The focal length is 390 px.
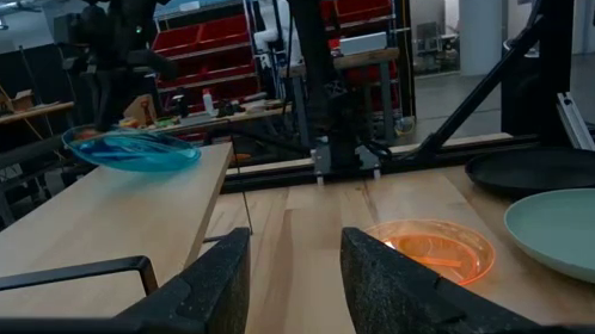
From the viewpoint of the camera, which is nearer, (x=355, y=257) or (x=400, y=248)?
(x=355, y=257)

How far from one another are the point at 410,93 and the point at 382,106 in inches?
25.30

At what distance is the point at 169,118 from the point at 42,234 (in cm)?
323.2

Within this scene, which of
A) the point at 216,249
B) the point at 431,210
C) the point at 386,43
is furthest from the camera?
the point at 386,43

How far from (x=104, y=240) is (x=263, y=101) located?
10.368 feet

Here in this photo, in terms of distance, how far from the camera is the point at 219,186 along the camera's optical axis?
1.268ft

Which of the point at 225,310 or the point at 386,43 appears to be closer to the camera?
the point at 225,310

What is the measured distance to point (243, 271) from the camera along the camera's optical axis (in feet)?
0.279

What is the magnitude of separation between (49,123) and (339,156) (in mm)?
3692

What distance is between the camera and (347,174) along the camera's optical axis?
78.0cm

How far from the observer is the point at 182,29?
347.8cm

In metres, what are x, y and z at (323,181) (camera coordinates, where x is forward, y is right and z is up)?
(0.789, 0.050, -0.031)

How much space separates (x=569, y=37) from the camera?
0.718m

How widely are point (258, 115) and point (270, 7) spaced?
3.253 feet

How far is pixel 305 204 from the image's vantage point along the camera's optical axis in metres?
0.697

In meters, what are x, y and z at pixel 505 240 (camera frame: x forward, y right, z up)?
(0.492, 0.256, -0.091)

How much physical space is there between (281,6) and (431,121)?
1.872 meters

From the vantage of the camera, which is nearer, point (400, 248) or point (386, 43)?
point (400, 248)

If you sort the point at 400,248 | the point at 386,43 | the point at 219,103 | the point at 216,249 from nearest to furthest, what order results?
the point at 216,249, the point at 400,248, the point at 386,43, the point at 219,103

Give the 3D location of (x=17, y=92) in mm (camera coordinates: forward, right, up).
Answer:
(3837, -2935, 787)

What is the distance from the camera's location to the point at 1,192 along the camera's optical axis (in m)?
3.147

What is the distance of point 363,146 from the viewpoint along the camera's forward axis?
0.823m

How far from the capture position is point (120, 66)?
1.533 ft
